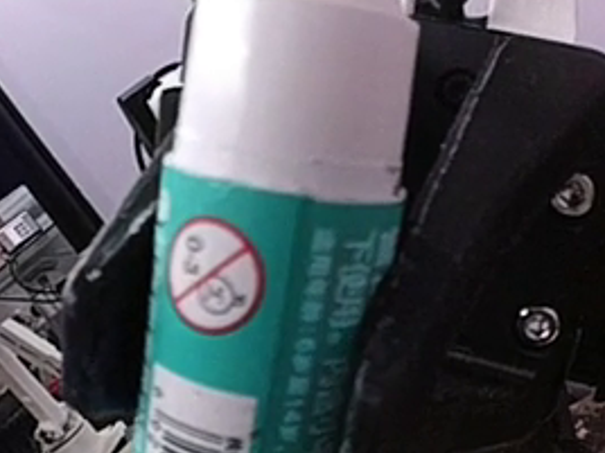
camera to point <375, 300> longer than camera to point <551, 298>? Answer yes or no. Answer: no
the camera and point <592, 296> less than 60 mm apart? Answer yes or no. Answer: no
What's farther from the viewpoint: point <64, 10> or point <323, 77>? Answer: point <64, 10>
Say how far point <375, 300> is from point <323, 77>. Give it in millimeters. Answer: 22 mm
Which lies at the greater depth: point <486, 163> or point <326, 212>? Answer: point <486, 163>
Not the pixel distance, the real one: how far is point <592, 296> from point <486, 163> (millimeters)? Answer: 64 mm
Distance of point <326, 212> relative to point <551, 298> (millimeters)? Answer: 80 mm
